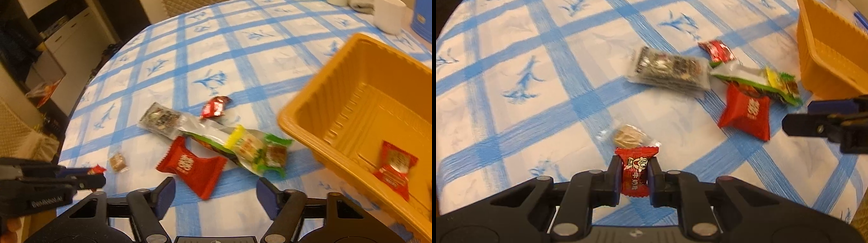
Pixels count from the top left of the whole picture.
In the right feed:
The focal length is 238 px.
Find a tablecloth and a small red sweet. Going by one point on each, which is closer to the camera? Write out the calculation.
Tablecloth: at (565, 36), depth ~ 28.7 cm
Small red sweet: at (637, 172), depth ~ 13.7 cm
Depths: 13.7 < 28.7
Answer: small red sweet
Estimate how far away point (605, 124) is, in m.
0.221
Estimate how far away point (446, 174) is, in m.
0.176
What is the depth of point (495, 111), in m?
0.220
